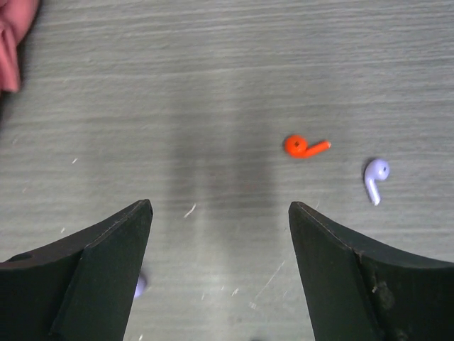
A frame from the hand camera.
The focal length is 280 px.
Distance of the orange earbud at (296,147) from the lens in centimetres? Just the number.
20.4

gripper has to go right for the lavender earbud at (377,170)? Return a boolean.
true

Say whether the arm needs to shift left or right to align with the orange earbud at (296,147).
right

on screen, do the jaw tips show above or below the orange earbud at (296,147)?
below

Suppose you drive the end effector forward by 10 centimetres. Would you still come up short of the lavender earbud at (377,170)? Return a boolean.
false

